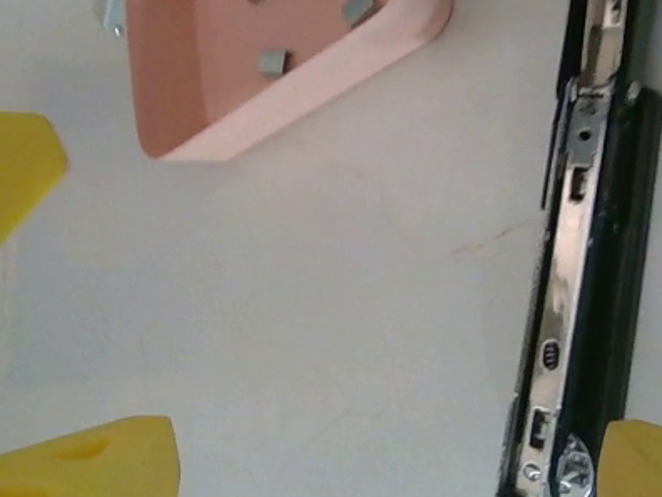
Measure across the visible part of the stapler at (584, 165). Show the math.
Real size ~ 3.6 cm
Edge pixels: (547, 160), (654, 176)
Size in the image = sqrt((654 - 547)**2 + (176 - 160)**2) = 108 px
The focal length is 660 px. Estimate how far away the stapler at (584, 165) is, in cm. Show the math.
Distance = focal length * real size / size in the image = 660 * 3.6 / 108 = 22.0 cm
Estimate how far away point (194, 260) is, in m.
0.374
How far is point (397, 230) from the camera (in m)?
0.286
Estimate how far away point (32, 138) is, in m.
0.145
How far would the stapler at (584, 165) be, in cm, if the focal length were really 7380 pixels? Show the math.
Distance = focal length * real size / size in the image = 7380 * 3.6 / 108 = 246.0 cm
